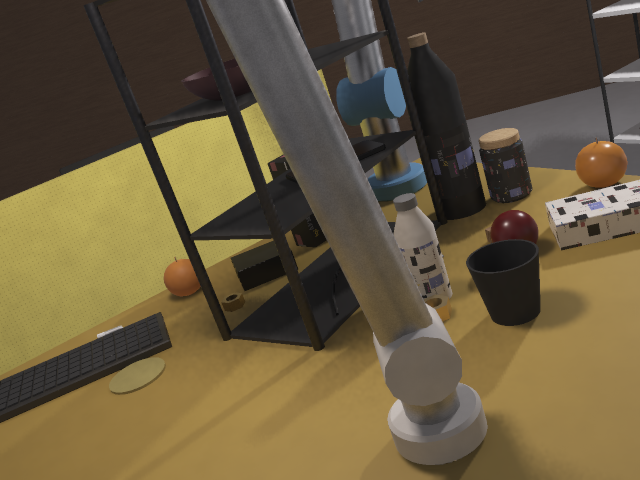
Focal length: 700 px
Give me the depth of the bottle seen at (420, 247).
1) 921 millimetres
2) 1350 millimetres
1)
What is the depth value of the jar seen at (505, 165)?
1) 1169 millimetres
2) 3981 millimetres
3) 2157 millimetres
1)
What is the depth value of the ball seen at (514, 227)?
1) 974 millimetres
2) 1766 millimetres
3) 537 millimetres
1)
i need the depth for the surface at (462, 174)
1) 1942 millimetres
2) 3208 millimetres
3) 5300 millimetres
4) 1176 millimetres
4)
